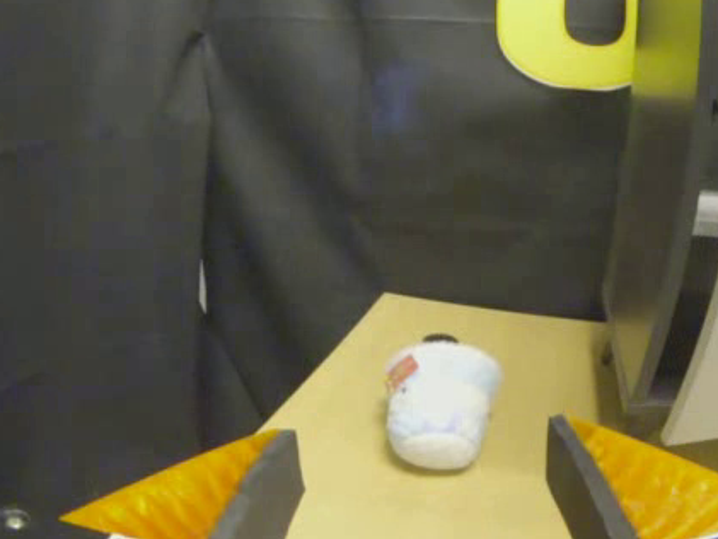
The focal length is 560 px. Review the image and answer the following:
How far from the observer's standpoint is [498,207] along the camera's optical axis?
945 millimetres

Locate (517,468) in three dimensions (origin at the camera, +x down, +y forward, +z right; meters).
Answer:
(0.287, 0.614, 0.183)

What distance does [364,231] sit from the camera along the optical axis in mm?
1054

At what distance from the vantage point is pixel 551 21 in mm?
777

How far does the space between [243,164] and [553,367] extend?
0.70m

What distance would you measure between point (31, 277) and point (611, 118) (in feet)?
3.33

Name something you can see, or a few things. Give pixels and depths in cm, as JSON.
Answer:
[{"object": "white bottle", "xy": [440, 405], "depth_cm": 58.3}, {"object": "dark cabinet", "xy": [683, 52], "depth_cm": 38.5}]

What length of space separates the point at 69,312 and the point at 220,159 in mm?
450

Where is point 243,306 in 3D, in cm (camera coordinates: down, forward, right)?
(9.8, 118.6, -25.5)

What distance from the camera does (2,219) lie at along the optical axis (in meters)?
0.73

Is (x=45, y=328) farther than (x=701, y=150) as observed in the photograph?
Yes

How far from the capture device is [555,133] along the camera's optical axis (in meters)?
0.84

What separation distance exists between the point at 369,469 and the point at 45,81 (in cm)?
79.0

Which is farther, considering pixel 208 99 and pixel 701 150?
pixel 208 99

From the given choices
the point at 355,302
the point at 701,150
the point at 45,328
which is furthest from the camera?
the point at 355,302

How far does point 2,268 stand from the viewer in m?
0.75

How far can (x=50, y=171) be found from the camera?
0.78m

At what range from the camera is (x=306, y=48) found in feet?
3.02
